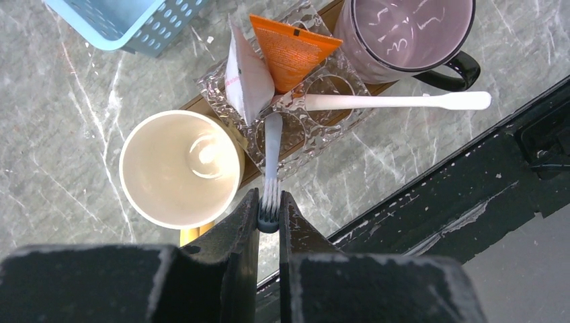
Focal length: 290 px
proximity winner point (568, 161) vs the cream mug at pixel (180, 167):
The cream mug at pixel (180, 167)
proximity winner the orange tube at pixel (290, 50) vs the white tube at pixel (245, 77):
The white tube
distance from the white tube at pixel (245, 77) to the cream mug at pixel (180, 167):
6 inches
depth of the desk at pixel (60, 135):
12 inches
